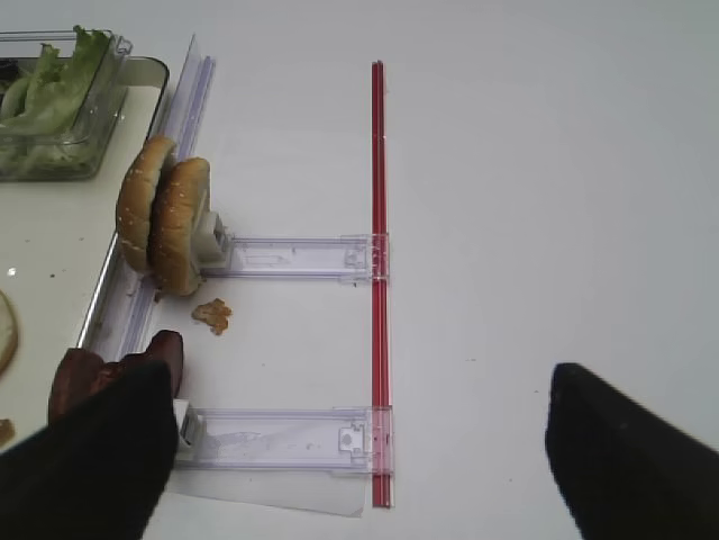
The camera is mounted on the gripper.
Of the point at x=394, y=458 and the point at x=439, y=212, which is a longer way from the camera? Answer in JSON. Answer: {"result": "point at x=439, y=212"}
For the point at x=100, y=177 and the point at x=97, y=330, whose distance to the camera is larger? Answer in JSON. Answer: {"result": "point at x=100, y=177"}
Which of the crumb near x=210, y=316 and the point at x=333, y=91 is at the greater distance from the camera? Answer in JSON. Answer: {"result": "point at x=333, y=91"}
